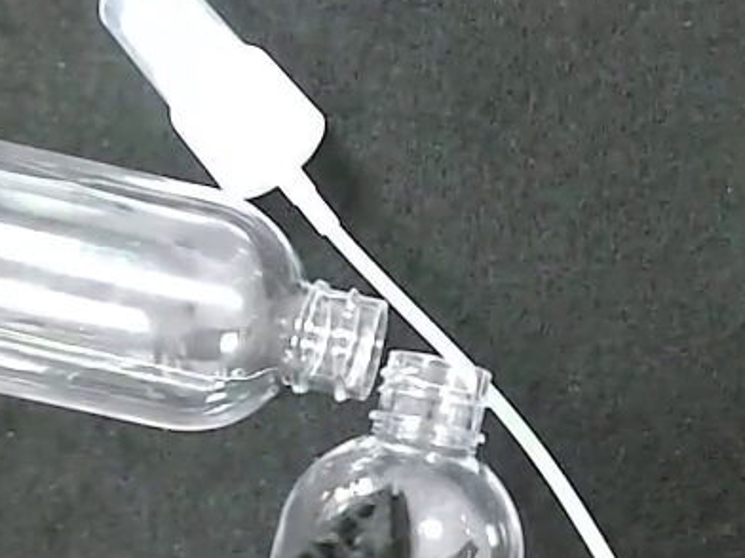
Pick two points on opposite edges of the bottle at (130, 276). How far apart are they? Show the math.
Actual span ≈ 4.2 cm
Endpoints: (101, 414), (153, 175)
Apparent span = √((153 - 101)² + (414 - 175)²) = 245 px
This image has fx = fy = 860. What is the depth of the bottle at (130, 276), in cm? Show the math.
Distance = focal length · actual span / apparent span = 860 · 4.2 / 245 = 14.7 cm
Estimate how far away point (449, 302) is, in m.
0.179
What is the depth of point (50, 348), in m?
0.142
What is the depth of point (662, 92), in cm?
18.6
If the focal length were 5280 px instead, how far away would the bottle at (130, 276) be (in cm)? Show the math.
Distance = focal length · actual span / apparent span = 5280 · 4.2 / 245 = 90.5 cm
